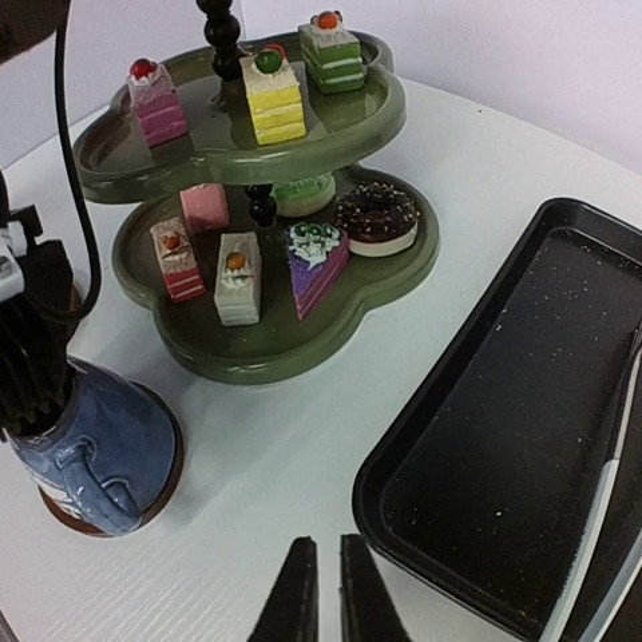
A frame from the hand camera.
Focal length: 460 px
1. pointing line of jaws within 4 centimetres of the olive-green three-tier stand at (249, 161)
No.
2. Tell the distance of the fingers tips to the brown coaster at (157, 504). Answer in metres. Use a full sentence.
Measured at the fingertips, my distance to the brown coaster at (157, 504) is 0.192 metres.
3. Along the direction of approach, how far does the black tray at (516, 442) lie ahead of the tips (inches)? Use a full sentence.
The approach depth from the fingertips to the black tray at (516, 442) is about 5.7 inches.
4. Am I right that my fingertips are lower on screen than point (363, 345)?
Yes.
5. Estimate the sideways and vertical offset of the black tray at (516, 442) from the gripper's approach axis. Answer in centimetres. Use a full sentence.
The in-plane displacement from the gripper axis to the black tray at (516, 442) amounts to 11.8 centimetres to the right and 9.8 centimetres down.
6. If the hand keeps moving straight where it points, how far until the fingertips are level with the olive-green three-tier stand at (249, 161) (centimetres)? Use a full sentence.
Along the tool axis, the olive-green three-tier stand at (249, 161) sits beyond the tool tip by 16.1 centimetres.
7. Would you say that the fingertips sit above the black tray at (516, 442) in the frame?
No.
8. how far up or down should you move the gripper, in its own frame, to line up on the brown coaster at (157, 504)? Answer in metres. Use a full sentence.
For the arm to point straight at the brown coaster at (157, 504), its up/down shift in the end effector's frame is 0.118 metres down.
